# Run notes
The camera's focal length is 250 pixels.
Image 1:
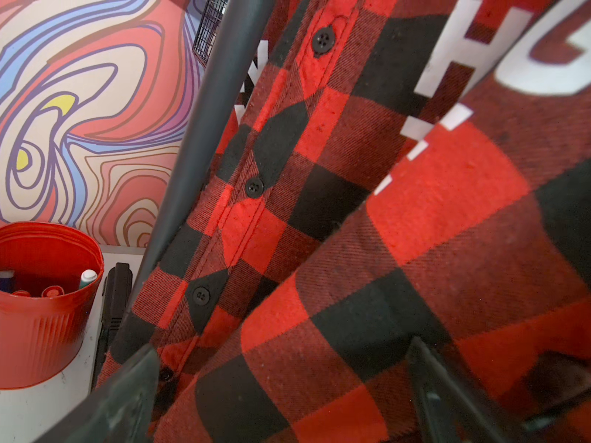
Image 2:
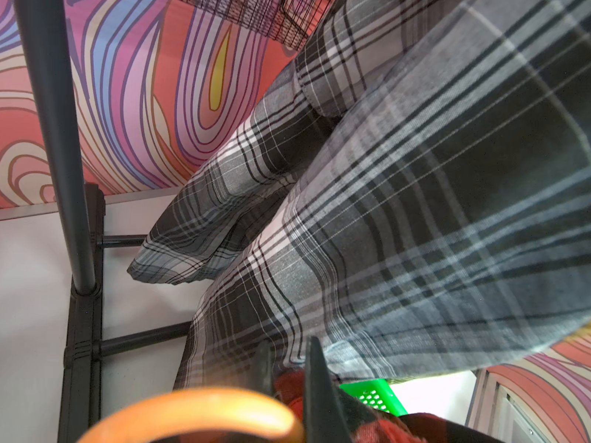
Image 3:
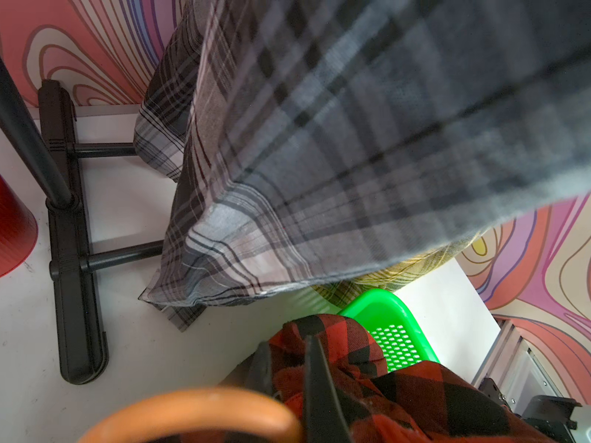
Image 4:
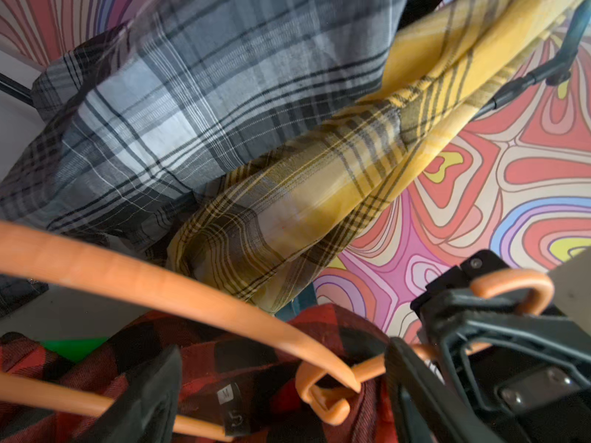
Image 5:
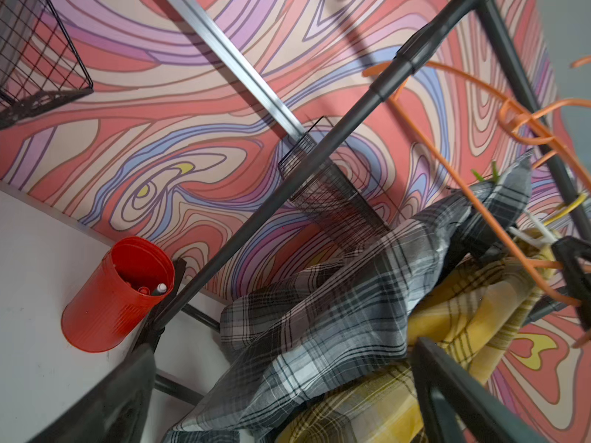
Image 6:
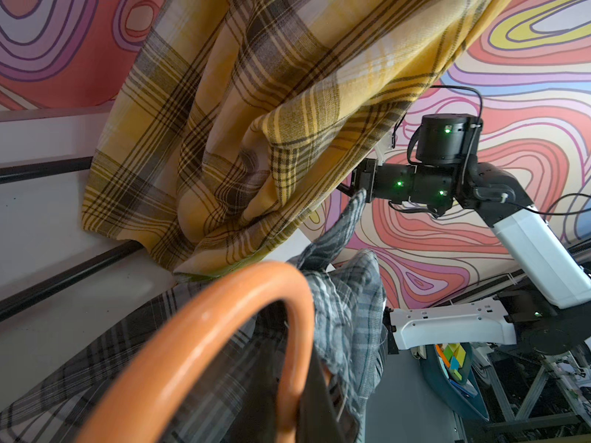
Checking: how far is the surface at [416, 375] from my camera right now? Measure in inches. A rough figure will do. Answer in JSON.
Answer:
{"answer_in": 31}
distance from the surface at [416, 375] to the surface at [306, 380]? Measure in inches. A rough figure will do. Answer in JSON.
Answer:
{"answer_in": 35}
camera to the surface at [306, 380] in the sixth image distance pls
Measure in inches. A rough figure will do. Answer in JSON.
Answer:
{"answer_in": 3}
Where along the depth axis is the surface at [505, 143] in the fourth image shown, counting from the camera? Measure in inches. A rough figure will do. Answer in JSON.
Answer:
{"answer_in": 26}
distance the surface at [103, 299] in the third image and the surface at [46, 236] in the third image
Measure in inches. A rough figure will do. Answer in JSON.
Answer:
{"answer_in": 4}
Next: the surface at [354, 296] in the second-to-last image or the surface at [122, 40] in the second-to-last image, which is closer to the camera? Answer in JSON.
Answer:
{"answer": "surface at [354, 296] in the second-to-last image"}
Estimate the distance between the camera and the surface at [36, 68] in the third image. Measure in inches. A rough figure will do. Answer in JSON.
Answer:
{"answer_in": 12}
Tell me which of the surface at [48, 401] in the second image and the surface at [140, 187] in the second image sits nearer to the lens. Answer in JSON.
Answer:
{"answer": "surface at [48, 401] in the second image"}
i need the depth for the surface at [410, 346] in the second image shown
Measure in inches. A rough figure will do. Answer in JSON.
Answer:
{"answer_in": 5}
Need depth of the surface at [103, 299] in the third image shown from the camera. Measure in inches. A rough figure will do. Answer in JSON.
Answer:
{"answer_in": 11}
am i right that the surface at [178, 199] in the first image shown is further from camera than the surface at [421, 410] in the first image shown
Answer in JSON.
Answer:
{"answer": true}
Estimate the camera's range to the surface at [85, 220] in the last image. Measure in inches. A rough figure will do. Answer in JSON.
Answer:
{"answer_in": 14}
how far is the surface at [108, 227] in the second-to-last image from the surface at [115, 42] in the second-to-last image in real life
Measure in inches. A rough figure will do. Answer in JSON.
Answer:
{"answer_in": 14}
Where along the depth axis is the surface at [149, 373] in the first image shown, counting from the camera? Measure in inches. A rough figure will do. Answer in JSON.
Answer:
{"answer_in": 3}
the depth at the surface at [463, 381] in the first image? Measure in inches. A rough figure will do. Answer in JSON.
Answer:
{"answer_in": 3}
